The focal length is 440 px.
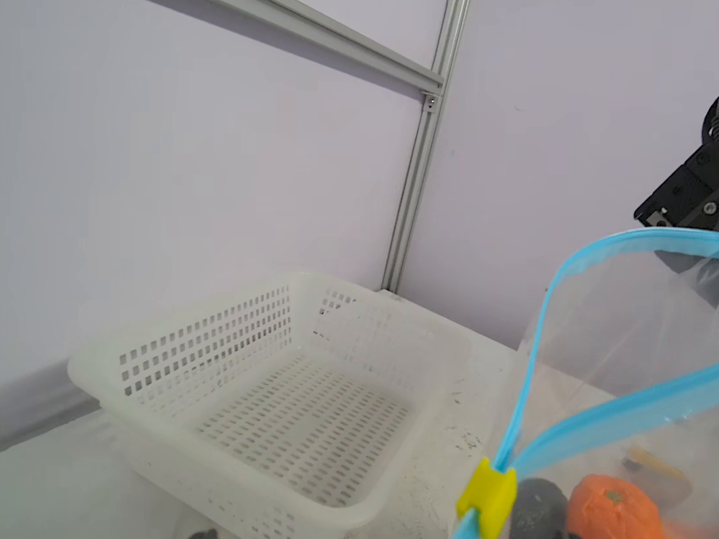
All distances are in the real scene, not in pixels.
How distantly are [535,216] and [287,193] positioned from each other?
0.465 metres

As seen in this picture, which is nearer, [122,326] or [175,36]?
[175,36]

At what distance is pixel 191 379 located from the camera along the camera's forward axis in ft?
1.508

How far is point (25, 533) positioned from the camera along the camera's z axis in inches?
12.78

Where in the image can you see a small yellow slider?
(487, 500)

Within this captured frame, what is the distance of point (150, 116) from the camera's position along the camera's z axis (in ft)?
1.438

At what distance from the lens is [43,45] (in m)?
0.358

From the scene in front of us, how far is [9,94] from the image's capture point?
349mm

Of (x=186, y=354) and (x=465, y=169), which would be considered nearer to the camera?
(x=186, y=354)

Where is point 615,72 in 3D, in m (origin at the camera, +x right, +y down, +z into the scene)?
(0.420, -0.298, 0.715)

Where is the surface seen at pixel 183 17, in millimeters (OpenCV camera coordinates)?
(-159, -213, 437)

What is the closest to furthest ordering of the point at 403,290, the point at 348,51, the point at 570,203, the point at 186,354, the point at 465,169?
1. the point at 186,354
2. the point at 348,51
3. the point at 570,203
4. the point at 465,169
5. the point at 403,290

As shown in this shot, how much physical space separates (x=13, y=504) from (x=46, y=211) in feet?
0.716

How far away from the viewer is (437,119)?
34.35 inches

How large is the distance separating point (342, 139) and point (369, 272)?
0.946 ft

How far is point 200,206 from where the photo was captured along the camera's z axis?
0.515 meters

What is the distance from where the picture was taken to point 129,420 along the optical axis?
0.996 ft

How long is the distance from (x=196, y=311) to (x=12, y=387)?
0.162 meters
